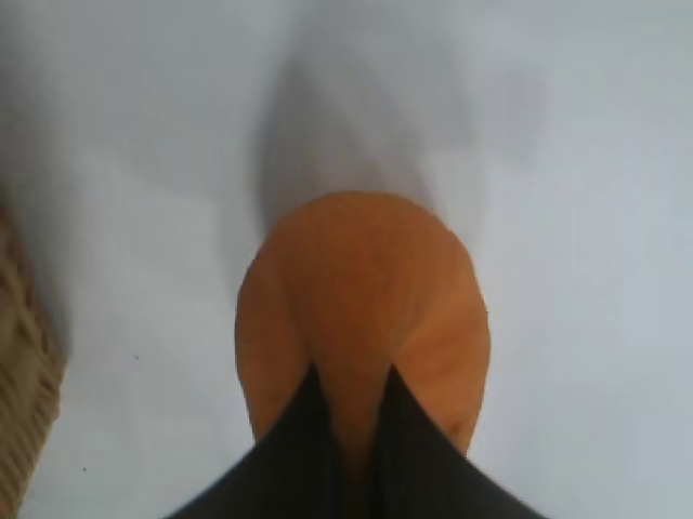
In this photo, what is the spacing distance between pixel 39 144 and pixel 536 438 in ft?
0.617

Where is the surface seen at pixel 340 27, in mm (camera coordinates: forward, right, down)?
(144, -2, -57)

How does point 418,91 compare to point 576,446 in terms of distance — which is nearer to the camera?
point 418,91

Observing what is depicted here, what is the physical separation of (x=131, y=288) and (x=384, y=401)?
4.78 inches

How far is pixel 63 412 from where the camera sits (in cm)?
21.4

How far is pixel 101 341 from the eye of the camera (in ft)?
0.649

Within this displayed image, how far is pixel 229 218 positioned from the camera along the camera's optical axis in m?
0.172

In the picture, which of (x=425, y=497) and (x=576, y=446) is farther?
(x=576, y=446)

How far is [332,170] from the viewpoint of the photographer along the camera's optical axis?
16.1cm

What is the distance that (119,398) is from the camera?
208 mm

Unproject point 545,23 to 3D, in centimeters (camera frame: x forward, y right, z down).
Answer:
(13.8, 4.8, -5.5)

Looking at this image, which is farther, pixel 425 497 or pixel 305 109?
pixel 305 109

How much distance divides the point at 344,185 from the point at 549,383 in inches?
3.77

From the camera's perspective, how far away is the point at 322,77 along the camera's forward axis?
0.492ft

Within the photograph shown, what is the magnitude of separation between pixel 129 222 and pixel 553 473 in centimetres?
17.1

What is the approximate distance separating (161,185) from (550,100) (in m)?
0.114

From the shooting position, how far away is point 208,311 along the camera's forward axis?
0.188 meters

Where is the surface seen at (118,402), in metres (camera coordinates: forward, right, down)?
(0.209, -0.087, 0.058)

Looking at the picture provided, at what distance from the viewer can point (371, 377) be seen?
102 mm

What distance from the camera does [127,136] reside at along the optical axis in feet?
0.537

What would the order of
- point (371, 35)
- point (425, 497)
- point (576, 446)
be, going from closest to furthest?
point (425, 497) → point (371, 35) → point (576, 446)

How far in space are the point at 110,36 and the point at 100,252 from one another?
0.068m

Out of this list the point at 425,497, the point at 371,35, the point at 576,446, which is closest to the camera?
the point at 425,497
